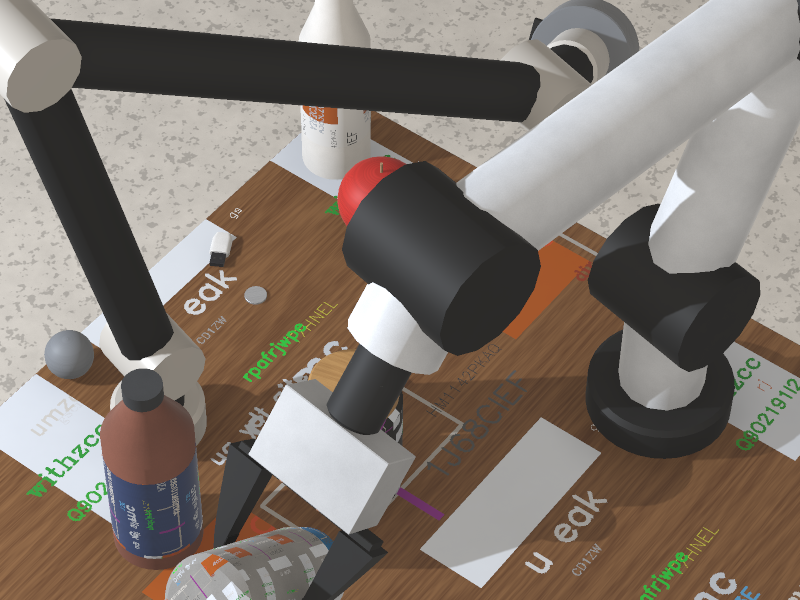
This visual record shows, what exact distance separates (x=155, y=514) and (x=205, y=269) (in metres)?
0.313

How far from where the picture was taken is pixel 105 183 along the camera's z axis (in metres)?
1.754

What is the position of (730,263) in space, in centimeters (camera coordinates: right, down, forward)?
(24.7, -2.7, 188.9)

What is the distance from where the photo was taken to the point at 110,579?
6.315 ft

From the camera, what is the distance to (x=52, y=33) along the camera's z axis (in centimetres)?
161.3

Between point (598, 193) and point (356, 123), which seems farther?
point (356, 123)

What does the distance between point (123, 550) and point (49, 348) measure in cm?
19.5

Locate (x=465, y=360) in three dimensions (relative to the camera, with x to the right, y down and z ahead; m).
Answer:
(0.053, 0.049, 2.066)

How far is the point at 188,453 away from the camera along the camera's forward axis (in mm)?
1850

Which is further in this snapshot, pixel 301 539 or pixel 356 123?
pixel 356 123

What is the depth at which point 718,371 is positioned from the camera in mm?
2016

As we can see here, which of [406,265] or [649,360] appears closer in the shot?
[406,265]

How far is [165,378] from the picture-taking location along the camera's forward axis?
1.925 meters

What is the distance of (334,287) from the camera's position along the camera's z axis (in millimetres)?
2116

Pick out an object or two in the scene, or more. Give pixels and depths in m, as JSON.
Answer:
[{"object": "bottle", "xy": [151, 474], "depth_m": 1.838}, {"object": "coin", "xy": [255, 295], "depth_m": 2.107}]

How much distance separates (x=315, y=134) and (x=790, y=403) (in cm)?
46.3

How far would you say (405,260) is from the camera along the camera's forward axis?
1630mm

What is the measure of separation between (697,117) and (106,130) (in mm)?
1568
